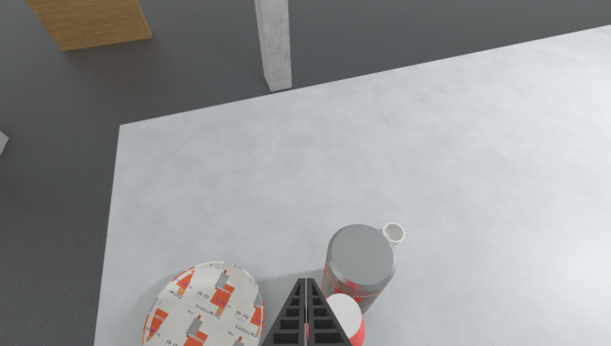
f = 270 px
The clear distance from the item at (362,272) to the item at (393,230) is 0.055 m.
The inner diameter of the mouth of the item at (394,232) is 0.027 m.
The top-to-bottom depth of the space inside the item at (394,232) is 0.012 m.
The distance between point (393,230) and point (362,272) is 0.175 m.
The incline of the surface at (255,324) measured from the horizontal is 27°.
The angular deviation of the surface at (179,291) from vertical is 66°.
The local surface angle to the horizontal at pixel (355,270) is 0°.
